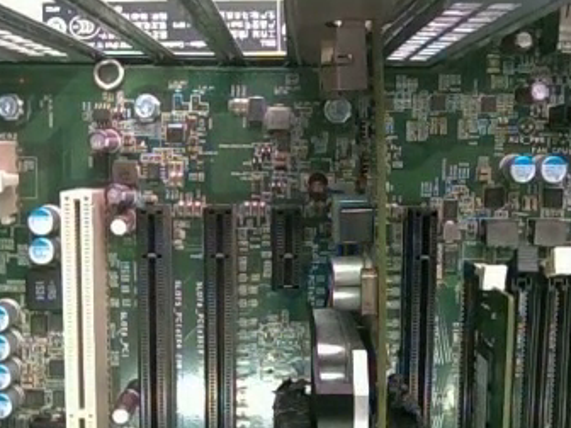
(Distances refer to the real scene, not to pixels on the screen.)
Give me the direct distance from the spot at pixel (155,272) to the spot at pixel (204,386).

About 0.040 m.

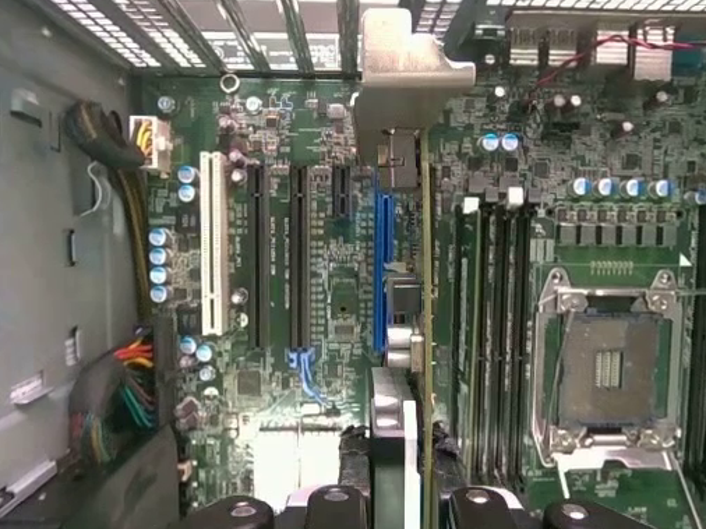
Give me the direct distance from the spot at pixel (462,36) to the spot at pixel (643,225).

About 0.133 m.

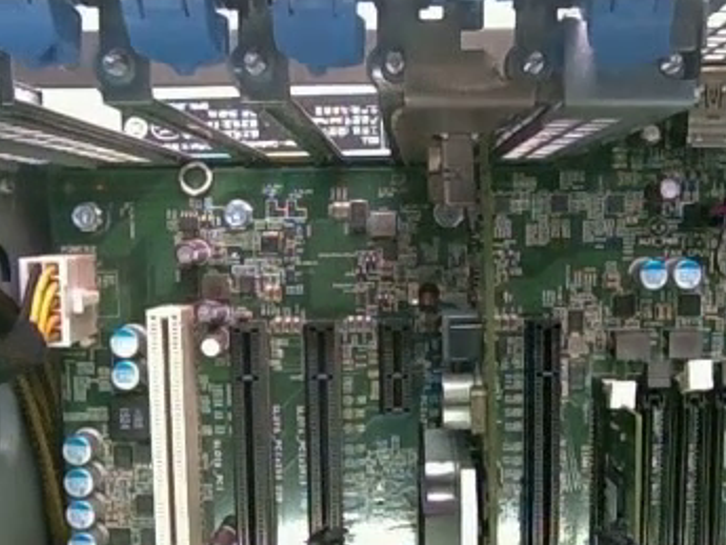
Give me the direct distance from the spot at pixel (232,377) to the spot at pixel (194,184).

About 0.055 m.

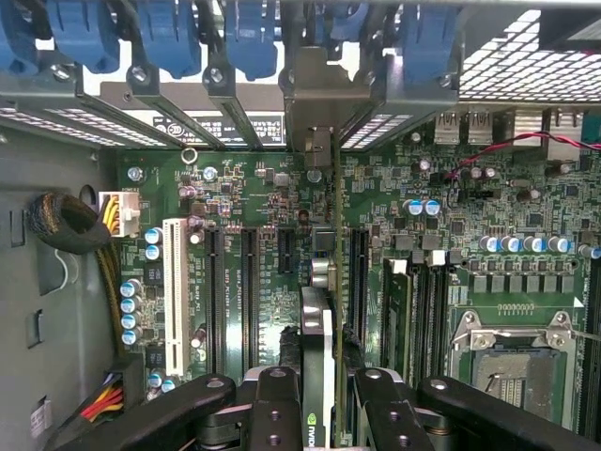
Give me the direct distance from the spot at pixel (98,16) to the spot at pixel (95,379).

About 0.183 m.

